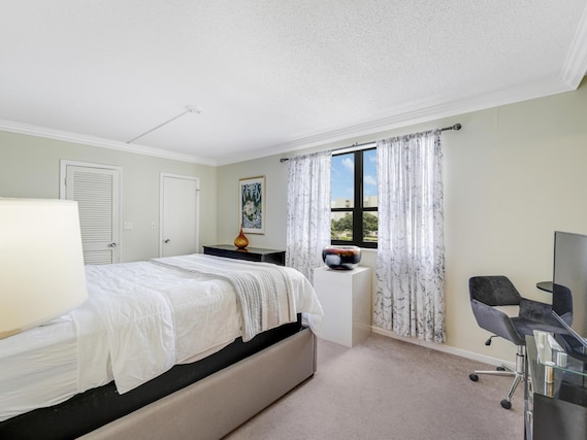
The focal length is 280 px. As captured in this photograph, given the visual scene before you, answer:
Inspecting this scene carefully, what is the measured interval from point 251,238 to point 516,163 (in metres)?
3.77

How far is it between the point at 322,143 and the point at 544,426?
3547 mm

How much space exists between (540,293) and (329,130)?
2.83m

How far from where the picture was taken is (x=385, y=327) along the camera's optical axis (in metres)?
3.34

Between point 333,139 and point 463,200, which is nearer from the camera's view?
point 463,200

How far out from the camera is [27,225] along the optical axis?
587 millimetres

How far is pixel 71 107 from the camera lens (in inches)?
115

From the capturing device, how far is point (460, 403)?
7.13ft

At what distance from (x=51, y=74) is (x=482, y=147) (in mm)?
3975

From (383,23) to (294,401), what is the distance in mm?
2709

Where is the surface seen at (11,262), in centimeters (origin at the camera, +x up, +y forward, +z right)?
(-9, 55, -57)

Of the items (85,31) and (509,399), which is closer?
(85,31)

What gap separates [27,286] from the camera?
567mm

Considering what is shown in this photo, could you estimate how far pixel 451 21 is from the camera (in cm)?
175

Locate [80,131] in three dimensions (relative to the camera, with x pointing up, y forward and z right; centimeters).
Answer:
(120, 369, -288)

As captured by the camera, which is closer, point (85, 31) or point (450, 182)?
point (85, 31)

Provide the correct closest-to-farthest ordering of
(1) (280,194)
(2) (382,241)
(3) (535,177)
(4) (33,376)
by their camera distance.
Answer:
(4) (33,376) → (3) (535,177) → (2) (382,241) → (1) (280,194)

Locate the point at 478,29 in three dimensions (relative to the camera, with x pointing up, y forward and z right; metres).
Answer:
(1.23, 1.84, 1.19)

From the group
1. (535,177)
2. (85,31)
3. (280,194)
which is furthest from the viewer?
(280,194)

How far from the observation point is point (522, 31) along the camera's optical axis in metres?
1.86

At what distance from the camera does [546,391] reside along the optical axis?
1199 millimetres

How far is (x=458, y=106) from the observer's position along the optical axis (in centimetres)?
291

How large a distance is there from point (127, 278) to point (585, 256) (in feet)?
9.55
